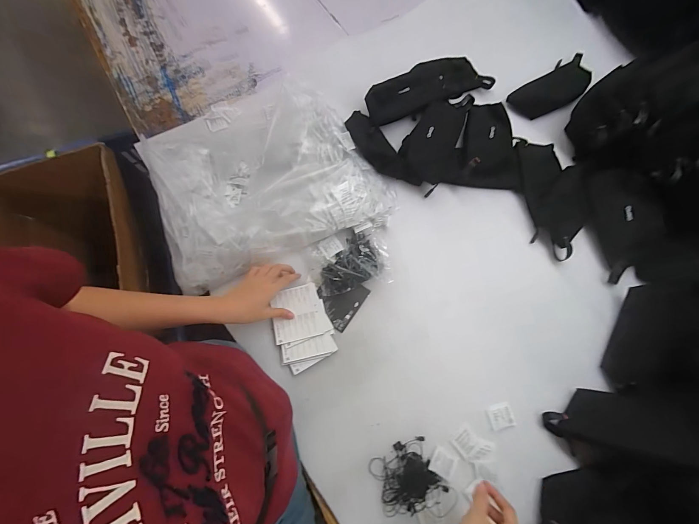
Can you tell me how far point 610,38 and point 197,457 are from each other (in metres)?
1.250

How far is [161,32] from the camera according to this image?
2.843 feet

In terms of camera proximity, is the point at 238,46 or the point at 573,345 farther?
the point at 238,46

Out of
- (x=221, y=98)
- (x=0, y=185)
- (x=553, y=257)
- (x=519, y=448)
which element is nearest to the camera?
(x=519, y=448)

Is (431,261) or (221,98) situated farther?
(221,98)

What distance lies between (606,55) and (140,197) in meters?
1.549

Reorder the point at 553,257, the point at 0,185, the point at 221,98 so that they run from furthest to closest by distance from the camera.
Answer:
the point at 0,185
the point at 221,98
the point at 553,257

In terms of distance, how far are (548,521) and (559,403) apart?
0.173 metres

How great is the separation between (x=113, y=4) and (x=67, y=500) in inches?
49.95

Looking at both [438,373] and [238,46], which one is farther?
[238,46]

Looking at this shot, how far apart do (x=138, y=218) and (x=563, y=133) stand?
4.534 feet

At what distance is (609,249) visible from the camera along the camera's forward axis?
604 millimetres

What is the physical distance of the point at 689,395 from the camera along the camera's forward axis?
1.492 ft

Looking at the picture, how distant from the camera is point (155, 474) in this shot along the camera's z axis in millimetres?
211

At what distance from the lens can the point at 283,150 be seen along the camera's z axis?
64.5 centimetres

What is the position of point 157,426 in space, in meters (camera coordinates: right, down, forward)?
(-0.140, 0.119, 0.226)

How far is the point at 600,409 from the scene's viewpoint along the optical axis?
0.504 meters

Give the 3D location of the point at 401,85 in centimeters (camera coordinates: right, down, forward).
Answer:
(11.7, -40.0, 70.6)

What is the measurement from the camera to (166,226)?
609mm

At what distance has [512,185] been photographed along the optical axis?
0.651 metres

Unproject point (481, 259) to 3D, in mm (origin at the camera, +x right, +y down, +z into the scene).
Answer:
(272, -6, 641)

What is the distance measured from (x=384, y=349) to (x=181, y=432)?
0.398 meters

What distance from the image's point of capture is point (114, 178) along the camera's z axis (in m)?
1.012
